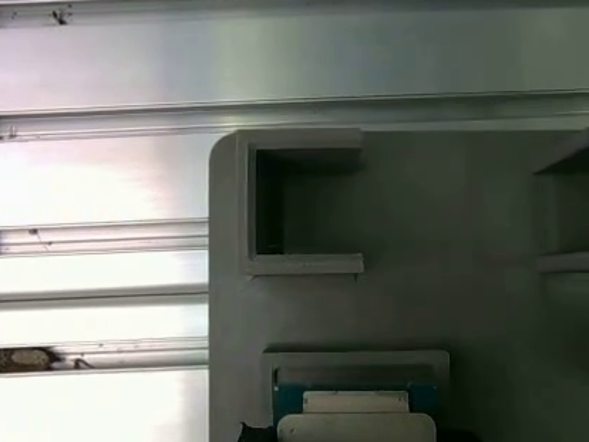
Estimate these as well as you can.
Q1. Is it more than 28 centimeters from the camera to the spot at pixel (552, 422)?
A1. No

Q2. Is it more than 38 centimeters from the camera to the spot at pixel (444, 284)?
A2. No

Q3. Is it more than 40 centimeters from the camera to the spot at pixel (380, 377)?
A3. No

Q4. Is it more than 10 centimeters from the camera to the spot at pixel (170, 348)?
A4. Yes

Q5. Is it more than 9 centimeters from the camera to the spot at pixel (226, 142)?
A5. Yes

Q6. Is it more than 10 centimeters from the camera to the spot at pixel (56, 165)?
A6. Yes

